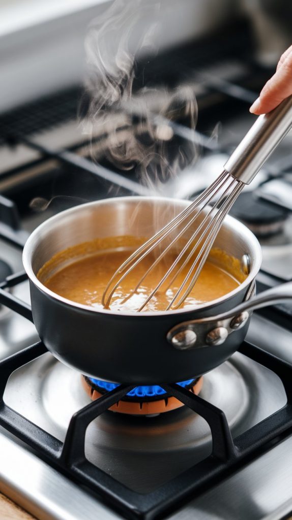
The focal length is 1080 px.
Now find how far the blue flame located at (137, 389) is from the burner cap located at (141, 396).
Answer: 0.6 centimeters.
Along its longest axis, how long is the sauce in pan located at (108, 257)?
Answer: 14.9 centimeters.
